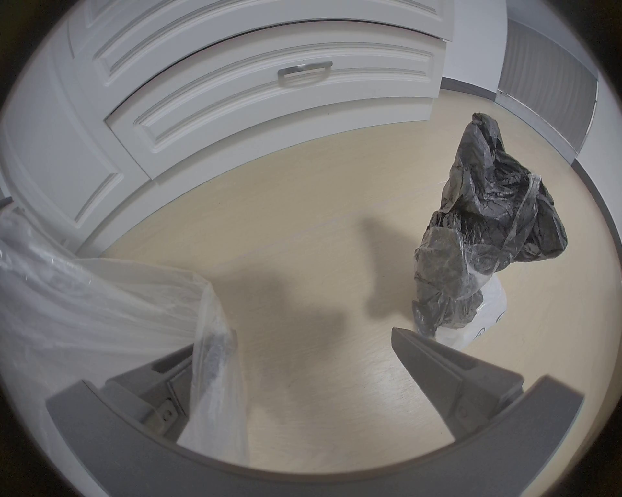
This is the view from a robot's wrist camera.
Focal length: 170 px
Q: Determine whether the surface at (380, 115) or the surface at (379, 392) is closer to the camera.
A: the surface at (379, 392)
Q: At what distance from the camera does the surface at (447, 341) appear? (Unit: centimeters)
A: 13.9 centimeters
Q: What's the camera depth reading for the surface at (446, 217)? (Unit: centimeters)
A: 9.9 centimeters
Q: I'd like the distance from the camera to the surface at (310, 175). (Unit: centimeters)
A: 30.4 centimeters
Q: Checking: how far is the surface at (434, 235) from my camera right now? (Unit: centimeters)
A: 10.7 centimeters
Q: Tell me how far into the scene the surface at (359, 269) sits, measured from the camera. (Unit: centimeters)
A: 20.3 centimeters
